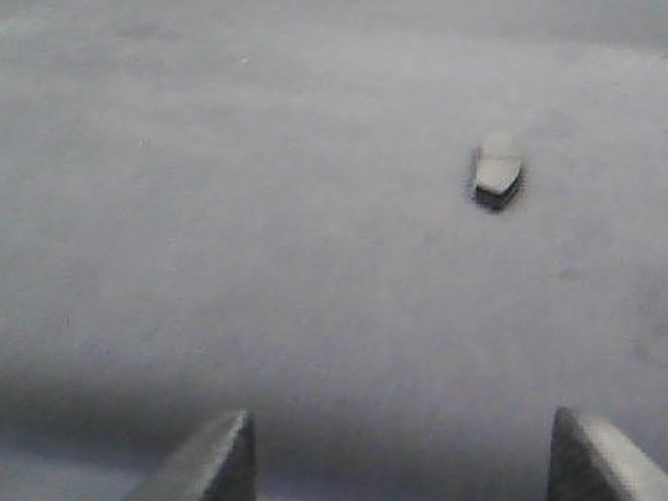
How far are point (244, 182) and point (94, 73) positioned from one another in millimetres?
261

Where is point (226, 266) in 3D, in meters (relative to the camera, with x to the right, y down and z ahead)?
(-0.072, 0.011, 0.585)

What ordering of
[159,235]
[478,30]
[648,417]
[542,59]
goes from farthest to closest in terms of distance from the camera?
[478,30], [542,59], [159,235], [648,417]

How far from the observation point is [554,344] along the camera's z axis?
1.650ft

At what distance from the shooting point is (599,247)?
58.8 cm

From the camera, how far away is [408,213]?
63.0 cm

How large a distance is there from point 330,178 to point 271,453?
256 mm

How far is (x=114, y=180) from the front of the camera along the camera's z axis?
68.0cm

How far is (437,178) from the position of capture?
67.2 cm

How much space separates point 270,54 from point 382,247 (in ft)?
1.185

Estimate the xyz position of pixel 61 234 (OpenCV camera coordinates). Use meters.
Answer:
(-0.191, -0.011, 0.623)

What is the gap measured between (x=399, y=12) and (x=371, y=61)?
142mm

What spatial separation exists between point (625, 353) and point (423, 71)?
0.426 m

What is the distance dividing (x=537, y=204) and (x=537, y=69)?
10.19 inches

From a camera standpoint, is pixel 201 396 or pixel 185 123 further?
pixel 185 123

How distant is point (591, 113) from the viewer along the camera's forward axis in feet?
2.505

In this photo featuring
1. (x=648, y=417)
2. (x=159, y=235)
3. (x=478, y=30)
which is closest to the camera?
(x=648, y=417)

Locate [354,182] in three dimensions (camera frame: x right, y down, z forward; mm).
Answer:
(16, -53, 670)

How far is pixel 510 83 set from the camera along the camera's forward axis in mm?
818

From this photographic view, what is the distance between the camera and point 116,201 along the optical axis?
65.5 centimetres

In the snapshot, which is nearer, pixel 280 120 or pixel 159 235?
pixel 159 235

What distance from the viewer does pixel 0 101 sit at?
797 mm
